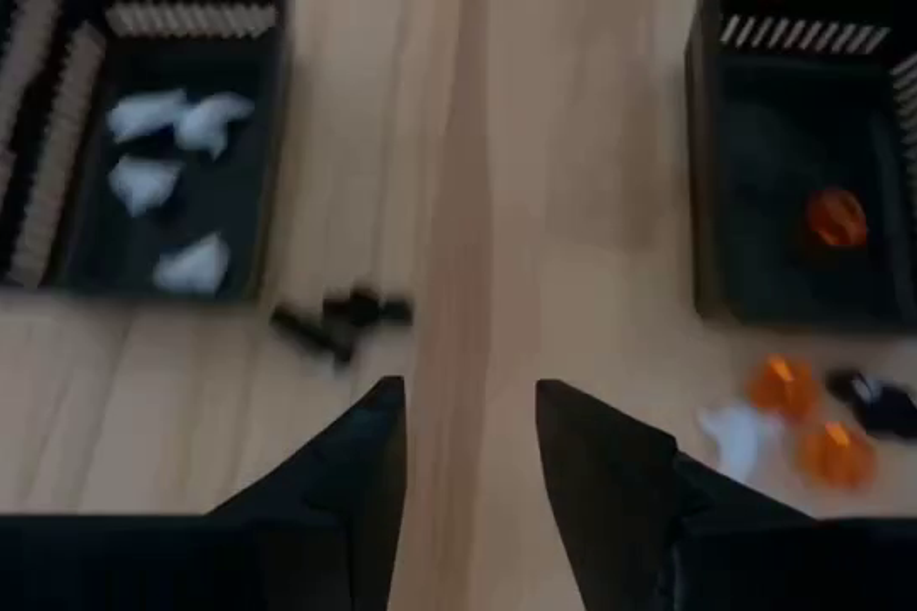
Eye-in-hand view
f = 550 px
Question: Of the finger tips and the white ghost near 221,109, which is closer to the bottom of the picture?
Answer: The finger tips are nearer the bottom of the picture than the white ghost near 221,109.

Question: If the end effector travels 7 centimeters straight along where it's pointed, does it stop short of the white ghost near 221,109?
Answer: yes

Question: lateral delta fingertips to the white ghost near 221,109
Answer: It's 11 centimeters to the left.

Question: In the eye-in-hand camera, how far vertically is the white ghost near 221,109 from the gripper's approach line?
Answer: It's 6 centimeters up.

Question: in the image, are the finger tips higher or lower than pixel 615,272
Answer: In the image, the finger tips appear lower than pixel 615,272.

